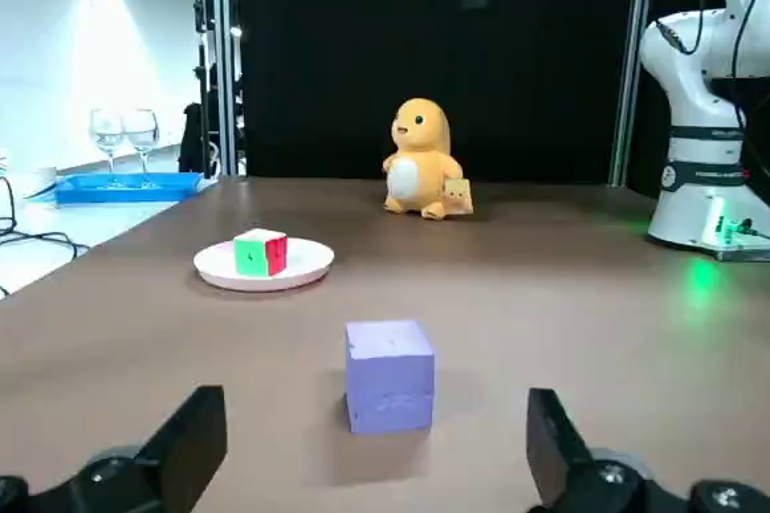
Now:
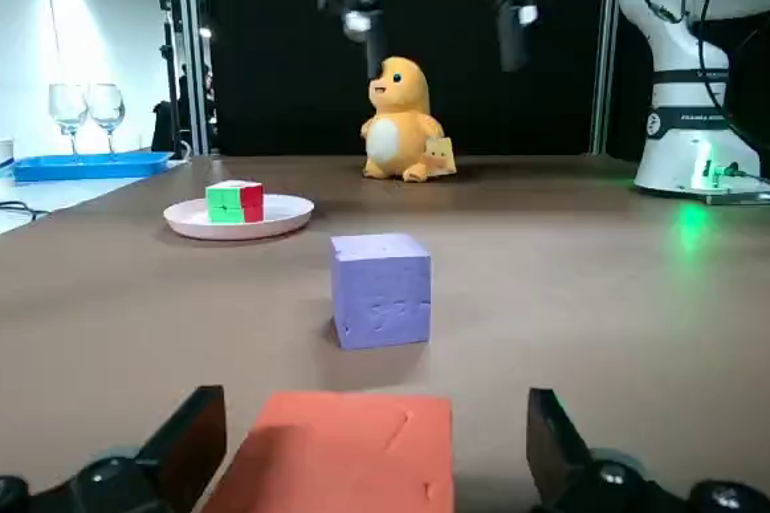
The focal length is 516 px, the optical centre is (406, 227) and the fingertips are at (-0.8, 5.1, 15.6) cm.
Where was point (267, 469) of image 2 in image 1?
out of view
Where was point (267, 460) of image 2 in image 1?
out of view
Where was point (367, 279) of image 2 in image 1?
[376, 373]
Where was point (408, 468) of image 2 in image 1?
out of view
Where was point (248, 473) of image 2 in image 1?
out of view
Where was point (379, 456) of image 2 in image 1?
out of view
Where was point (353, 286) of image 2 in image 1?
[362, 379]
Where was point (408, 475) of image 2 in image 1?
out of view
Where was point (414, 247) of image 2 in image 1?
[420, 340]
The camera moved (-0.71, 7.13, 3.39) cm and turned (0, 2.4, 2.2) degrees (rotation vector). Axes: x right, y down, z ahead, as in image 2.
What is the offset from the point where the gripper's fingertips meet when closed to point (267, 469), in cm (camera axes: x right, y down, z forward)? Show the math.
Same point in image 1: out of view, so can't triangulate
Depth by eye ≈ 13.8 cm
Right of the camera = (x - centre x) · depth / focal length = (267 - 406) · 13.8 / 516 = -3.7 cm
Down from the camera = (y - centre y) · depth / focal length = (469 - 227) · 13.8 / 516 = 6.5 cm
From the fingertips = (right, down, depth) - fingertips = (-3.7, 6.5, 13.8) - (-0.8, 5.1, 15.6) = (-2.9, 1.4, -1.8) cm
Between the fingers? maybe
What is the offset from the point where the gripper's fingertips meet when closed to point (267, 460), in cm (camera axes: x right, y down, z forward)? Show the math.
Same point in image 1: out of view, so can't triangulate
Depth by eye ≈ 14.2 cm
Right of the camera = (x - centre x) · depth / focal length = (267 - 406) · 14.2 / 516 = -3.8 cm
Down from the camera = (y - centre y) · depth / focal length = (460 - 227) · 14.2 / 516 = 6.4 cm
From the fingertips = (right, down, depth) - fingertips = (-3.8, 6.4, 14.2) - (-0.8, 5.1, 15.6) = (-3.0, 1.3, -1.4) cm
Between the fingers? maybe
